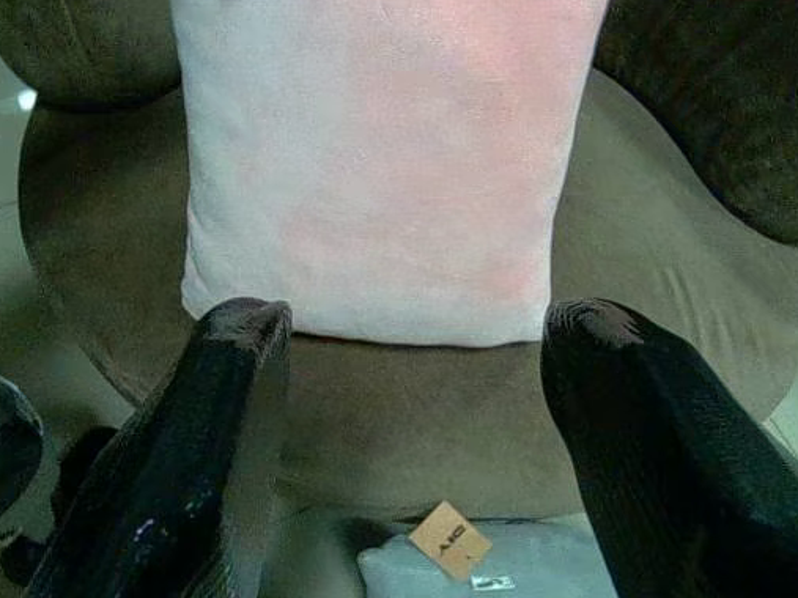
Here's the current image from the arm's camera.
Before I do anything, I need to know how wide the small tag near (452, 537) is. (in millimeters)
44 mm.
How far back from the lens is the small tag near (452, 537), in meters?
0.446 m.
